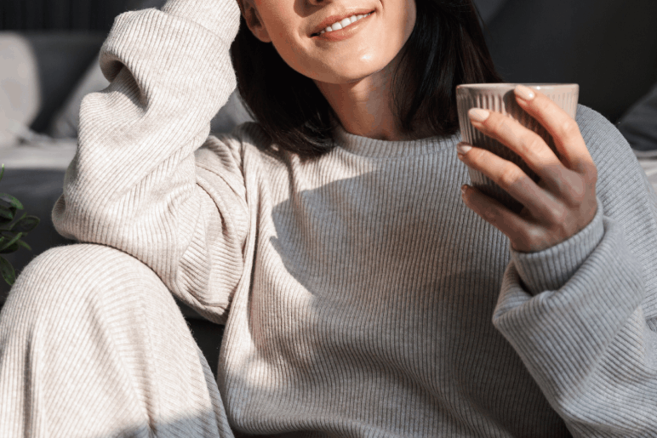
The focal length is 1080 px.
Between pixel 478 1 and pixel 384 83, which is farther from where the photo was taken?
pixel 478 1

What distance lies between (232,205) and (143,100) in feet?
0.47

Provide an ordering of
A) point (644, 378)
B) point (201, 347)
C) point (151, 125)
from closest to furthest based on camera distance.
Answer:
point (644, 378), point (151, 125), point (201, 347)

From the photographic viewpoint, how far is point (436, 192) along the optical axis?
101 centimetres

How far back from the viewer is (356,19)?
1.01 meters

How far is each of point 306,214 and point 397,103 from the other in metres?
0.14

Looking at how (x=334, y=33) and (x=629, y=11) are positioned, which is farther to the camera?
(x=629, y=11)

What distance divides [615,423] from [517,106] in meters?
0.25

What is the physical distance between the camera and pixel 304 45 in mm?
1022

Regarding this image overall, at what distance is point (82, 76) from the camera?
2.28 meters

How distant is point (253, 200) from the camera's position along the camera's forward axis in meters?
1.09

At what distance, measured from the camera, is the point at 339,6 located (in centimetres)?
99

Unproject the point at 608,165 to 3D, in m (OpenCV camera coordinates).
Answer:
(0.23, -0.05, 0.92)

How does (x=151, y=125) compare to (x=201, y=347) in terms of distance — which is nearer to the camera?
(x=151, y=125)

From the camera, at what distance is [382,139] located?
3.56 ft

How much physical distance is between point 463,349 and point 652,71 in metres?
0.99

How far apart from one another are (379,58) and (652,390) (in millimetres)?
386

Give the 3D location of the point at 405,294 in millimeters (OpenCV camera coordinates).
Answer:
(69, 68, 986)

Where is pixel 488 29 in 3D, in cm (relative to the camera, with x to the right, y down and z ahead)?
(28, -33, 188)

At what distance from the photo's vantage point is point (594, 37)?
1832 mm

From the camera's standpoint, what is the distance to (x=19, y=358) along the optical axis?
0.88 metres

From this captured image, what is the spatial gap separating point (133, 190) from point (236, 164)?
0.56 ft

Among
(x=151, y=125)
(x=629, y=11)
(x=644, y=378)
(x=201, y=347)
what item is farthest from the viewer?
(x=629, y=11)
